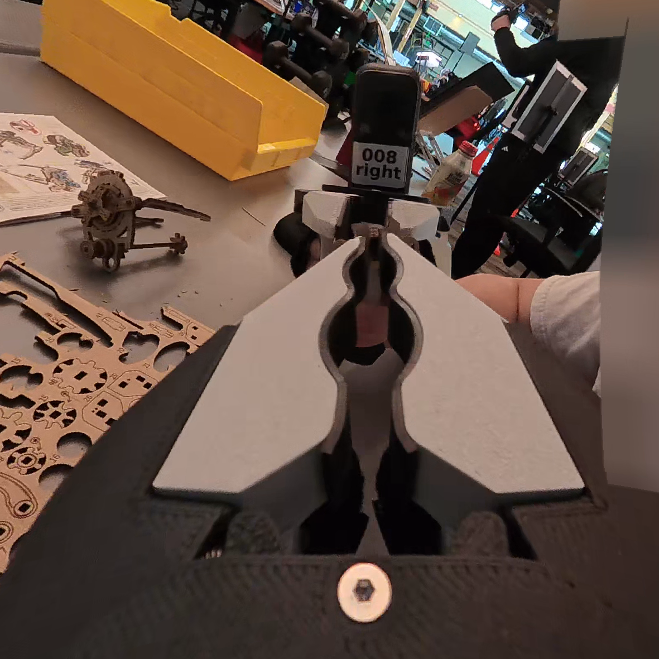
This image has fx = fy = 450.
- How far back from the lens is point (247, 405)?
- 8.2 centimetres
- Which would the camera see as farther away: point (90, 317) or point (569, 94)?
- point (569, 94)
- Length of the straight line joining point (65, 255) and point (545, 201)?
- 317.3 centimetres
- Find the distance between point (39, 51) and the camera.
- 52.8 centimetres
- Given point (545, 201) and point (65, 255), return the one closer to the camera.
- point (65, 255)
